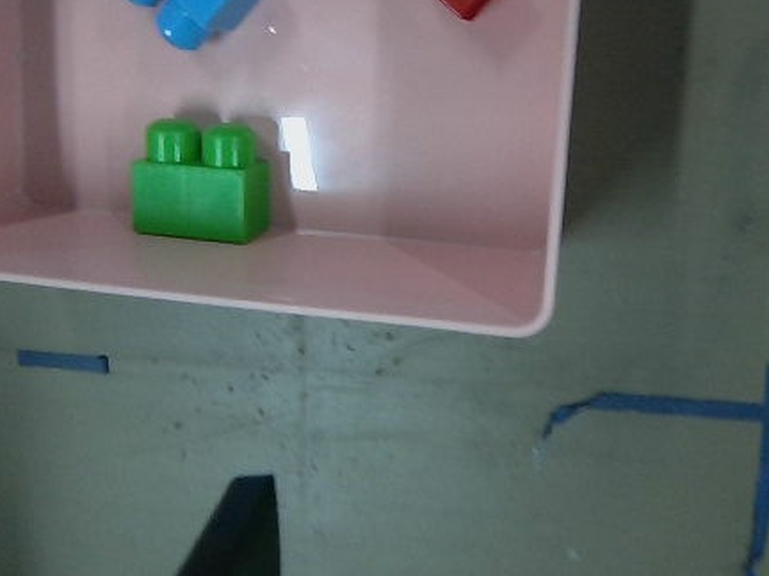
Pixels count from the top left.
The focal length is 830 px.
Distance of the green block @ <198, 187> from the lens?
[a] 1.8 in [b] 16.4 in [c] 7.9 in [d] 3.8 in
b
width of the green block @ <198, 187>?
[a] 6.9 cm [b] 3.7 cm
a
